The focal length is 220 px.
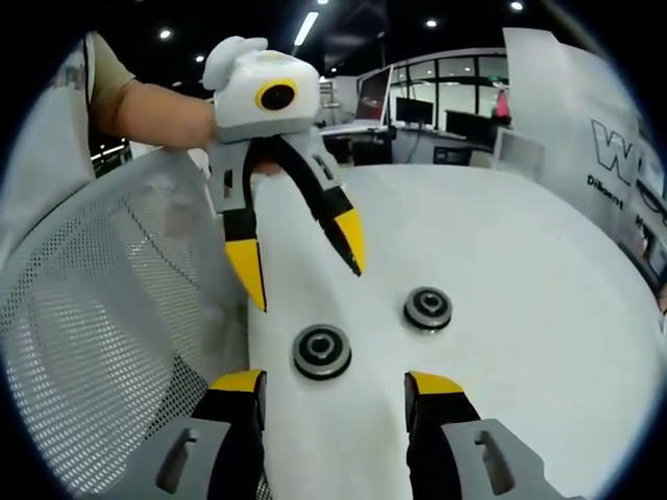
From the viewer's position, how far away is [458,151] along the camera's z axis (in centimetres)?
165.1

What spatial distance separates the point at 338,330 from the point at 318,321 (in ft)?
0.111

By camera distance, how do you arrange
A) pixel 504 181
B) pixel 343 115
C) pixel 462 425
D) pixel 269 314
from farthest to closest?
1. pixel 343 115
2. pixel 504 181
3. pixel 269 314
4. pixel 462 425

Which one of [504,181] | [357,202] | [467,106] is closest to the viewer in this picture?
[357,202]

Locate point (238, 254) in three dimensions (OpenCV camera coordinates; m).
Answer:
(-0.063, -0.007, 0.133)

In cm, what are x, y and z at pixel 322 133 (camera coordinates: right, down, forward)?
(-4.1, -41.3, 60.8)

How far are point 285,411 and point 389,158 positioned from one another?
2.371m

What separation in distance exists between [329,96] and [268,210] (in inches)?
182.07

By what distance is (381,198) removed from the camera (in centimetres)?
40.2

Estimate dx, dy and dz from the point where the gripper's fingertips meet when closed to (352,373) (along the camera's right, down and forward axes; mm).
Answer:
(9, 19, 26)

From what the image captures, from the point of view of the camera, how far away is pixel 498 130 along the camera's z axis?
1.056m

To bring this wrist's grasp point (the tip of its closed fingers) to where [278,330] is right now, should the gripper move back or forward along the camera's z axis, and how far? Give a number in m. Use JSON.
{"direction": "forward", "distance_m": 0.058}

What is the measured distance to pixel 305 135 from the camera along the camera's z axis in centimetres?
15.5

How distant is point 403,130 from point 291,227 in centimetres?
219.3

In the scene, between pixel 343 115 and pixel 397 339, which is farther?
pixel 343 115

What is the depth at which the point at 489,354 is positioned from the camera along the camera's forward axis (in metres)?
0.147

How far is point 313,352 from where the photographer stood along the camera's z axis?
14.5cm

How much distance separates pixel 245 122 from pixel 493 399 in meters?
0.272

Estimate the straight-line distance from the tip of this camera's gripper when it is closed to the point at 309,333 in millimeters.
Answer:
43

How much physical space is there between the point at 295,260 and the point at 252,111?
176mm

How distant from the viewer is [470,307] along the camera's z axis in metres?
0.190

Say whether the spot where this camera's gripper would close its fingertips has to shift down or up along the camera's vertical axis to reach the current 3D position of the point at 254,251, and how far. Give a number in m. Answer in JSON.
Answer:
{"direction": "up", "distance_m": 0.070}

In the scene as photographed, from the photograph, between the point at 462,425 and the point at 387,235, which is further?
the point at 387,235

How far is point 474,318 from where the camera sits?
17.9cm

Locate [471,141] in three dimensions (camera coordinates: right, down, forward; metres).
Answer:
(1.402, -1.282, 1.701)

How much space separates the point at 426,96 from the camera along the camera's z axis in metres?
2.893

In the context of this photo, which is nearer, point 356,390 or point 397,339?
point 356,390
